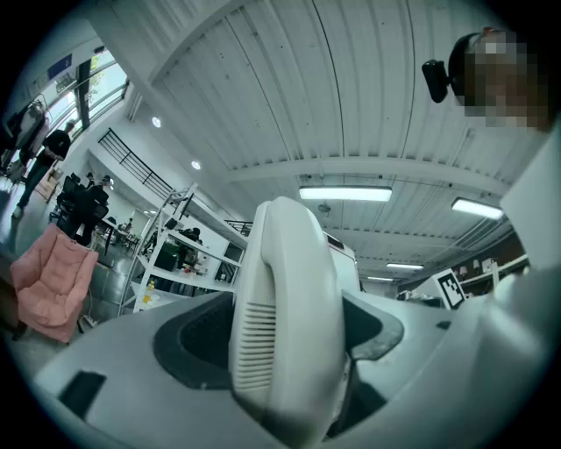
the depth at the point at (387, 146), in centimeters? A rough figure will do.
117 cm

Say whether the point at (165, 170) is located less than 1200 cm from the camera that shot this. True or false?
true

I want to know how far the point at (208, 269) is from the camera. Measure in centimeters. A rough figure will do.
435 cm

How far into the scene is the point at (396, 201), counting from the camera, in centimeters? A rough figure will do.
180 cm

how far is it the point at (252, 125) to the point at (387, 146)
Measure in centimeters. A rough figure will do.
167 cm

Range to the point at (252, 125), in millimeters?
1443 mm

